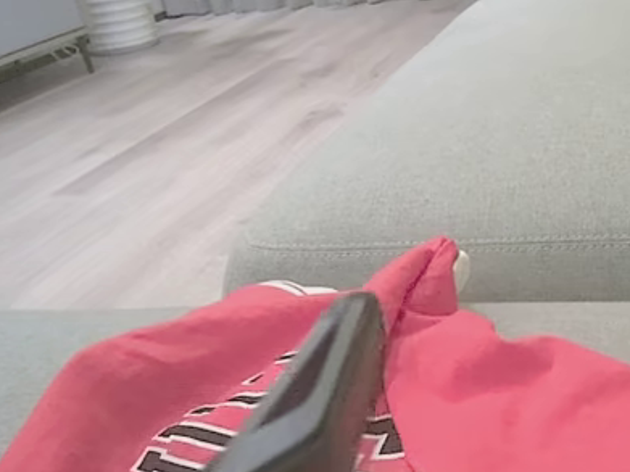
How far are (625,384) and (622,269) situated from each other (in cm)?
25.8

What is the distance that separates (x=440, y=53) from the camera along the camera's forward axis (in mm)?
1093

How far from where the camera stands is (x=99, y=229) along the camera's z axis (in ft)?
5.76

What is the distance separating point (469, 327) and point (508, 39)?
776 mm

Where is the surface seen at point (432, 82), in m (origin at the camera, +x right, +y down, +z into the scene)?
(0.134, -0.177, 0.919)

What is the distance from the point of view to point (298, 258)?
0.67 metres

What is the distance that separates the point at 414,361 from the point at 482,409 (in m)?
0.05

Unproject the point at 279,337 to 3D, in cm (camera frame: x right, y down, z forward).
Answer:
(-1.5, 4.8, 39.3)

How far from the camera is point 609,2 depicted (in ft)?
3.87

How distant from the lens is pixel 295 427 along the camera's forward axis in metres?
0.09

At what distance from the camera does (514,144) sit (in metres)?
0.68

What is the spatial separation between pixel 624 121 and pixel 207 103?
6.471 ft

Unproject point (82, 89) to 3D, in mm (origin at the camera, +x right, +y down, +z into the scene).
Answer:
(-770, -506, 3054)

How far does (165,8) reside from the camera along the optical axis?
169.78 inches

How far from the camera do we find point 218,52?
3297 mm

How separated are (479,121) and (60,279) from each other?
3.354ft

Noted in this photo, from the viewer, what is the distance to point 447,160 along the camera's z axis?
694 millimetres

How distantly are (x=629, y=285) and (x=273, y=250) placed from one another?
29.3cm
